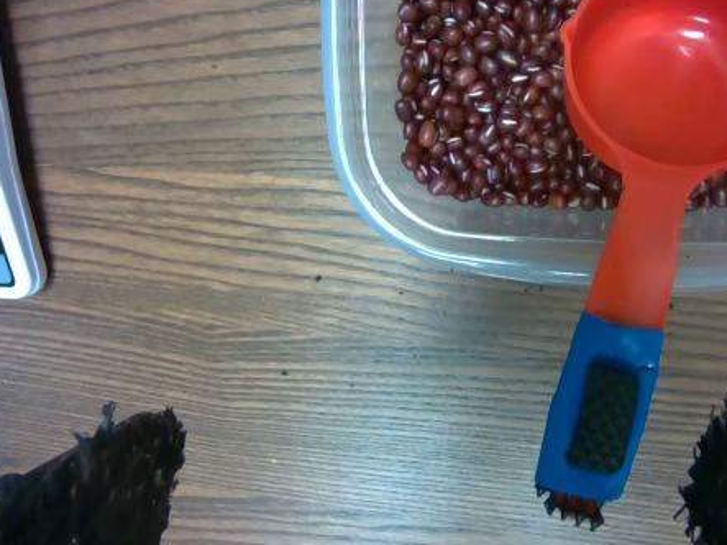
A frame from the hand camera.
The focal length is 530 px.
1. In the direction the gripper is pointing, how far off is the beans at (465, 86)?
11.0 centimeters
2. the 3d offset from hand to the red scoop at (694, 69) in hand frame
7.4 centimeters right; 5.4 centimeters up; 9.4 centimeters forward
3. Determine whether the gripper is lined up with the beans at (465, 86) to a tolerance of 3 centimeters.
no
